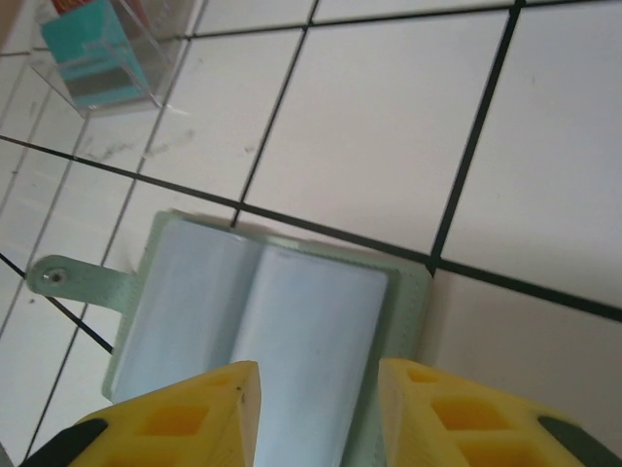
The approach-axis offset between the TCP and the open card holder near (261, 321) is 5.6 centimeters.
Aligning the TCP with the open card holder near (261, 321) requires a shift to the left.
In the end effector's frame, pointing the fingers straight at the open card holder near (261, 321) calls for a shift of 2.2 centimeters to the left and 2.8 centimeters down.
